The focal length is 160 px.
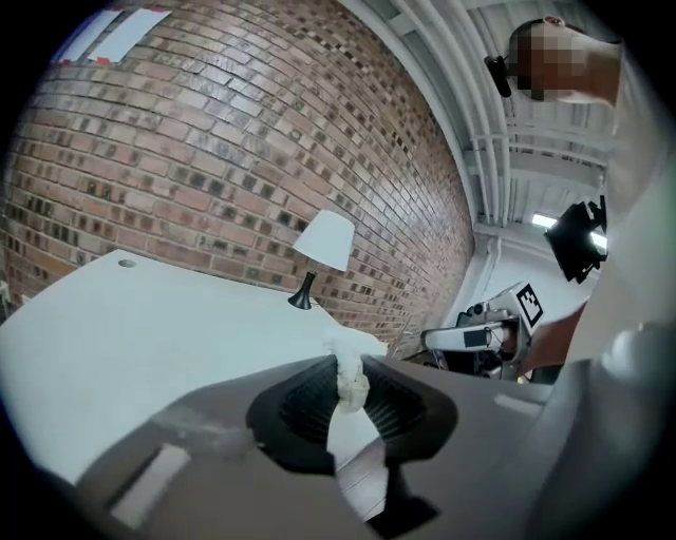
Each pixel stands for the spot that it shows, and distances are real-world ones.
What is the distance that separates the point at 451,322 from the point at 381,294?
2469 millimetres

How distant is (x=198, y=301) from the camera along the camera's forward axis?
31.6 cm

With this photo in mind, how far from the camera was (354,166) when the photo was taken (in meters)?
0.661

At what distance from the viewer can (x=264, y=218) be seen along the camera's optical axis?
532 millimetres

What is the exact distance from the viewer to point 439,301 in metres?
2.089

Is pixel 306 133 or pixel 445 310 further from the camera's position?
pixel 445 310

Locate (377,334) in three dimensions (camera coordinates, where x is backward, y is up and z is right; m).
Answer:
(-1.283, -0.494, 0.287)

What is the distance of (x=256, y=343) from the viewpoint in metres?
0.302

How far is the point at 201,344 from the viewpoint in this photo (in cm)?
21.7

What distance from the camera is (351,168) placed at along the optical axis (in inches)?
25.82

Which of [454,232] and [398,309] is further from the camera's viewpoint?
[454,232]

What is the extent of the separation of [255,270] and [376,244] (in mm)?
660

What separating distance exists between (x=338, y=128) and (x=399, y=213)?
611 millimetres

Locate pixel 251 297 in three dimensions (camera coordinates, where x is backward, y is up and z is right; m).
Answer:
(-0.484, -0.072, -0.303)

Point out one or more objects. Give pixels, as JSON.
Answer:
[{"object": "tissue", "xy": [352, 382]}]

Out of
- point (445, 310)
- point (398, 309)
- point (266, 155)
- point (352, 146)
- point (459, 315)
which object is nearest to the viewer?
point (266, 155)

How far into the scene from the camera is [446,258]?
1.717 metres

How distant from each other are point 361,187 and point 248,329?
75.8 cm
